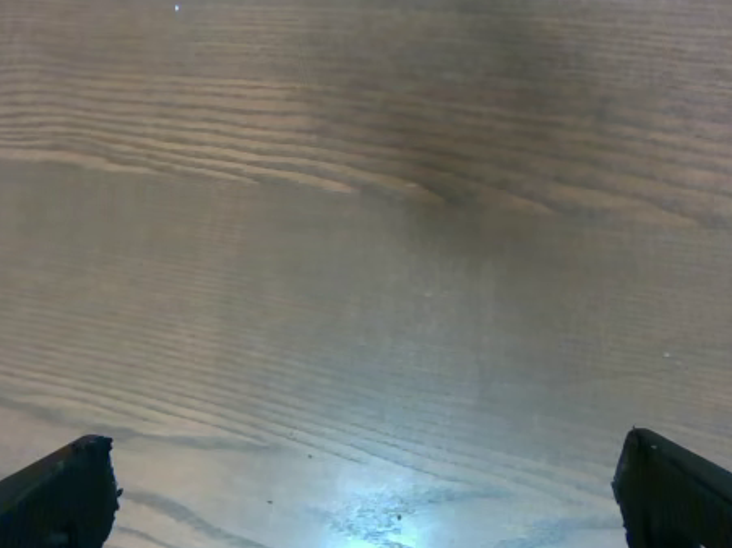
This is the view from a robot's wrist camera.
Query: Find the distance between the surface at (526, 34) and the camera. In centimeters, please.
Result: It's roughly 37.0 centimeters from the lens.
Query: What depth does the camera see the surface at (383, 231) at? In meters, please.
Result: Close to 0.365 meters.
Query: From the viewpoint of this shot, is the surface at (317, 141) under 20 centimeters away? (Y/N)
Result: N
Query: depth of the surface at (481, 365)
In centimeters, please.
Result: Approximately 34.3 centimeters.
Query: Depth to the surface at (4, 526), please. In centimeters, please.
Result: The surface at (4, 526) sits about 6.7 centimeters away.
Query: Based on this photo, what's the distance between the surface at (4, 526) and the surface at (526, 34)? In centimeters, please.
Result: About 39.7 centimeters, straight-line.
